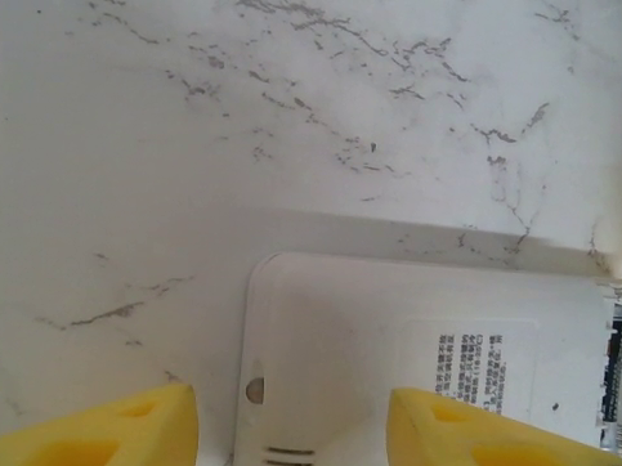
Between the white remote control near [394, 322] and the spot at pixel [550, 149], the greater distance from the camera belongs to the spot at pixel [550, 149].
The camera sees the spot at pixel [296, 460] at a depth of 9.1 cm.
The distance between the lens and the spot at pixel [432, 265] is 11.3 cm.
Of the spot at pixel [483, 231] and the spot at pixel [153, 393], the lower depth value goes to the spot at pixel [153, 393].
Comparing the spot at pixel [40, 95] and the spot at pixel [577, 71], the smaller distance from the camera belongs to the spot at pixel [40, 95].
